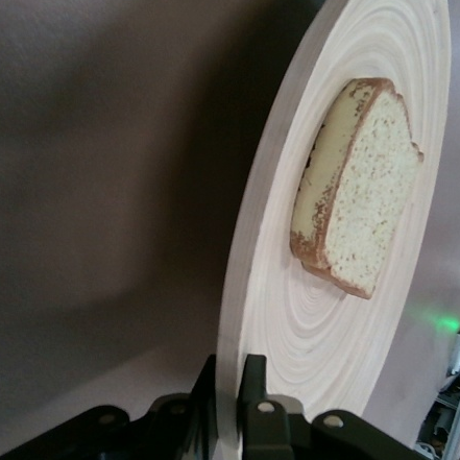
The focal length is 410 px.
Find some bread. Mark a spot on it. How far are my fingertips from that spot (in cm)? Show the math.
Where the fingertips would meet: at (233, 394), depth ≈ 16.4 cm
Bread: at (365, 161), depth ≈ 19.0 cm
Ahead = object depth - fingertip depth = 19.0 - 16.4 = 2.6 cm
Right of the fingertips ≈ 6.1 cm
Down from the fingertips ≈ -10.0 cm
Distance = √(ahead² + right² + down²) = √(2.6² + 6.1² + (-10.0)²) = 12.0 cm
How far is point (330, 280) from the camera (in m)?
0.210
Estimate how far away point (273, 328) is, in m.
0.198
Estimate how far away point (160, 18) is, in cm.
14.4
